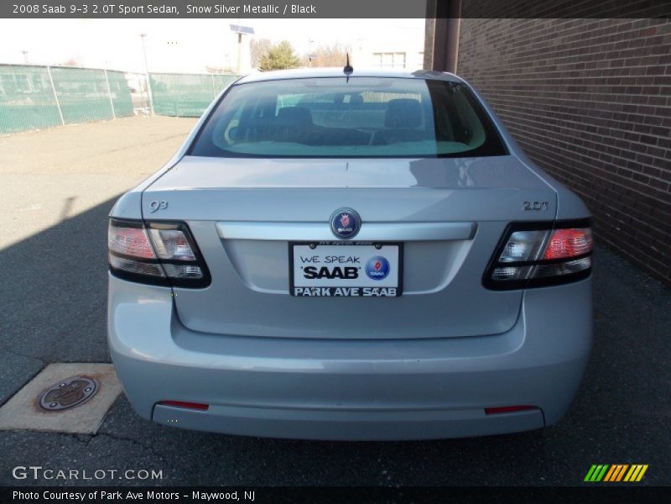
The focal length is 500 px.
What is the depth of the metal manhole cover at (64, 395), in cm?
260.8
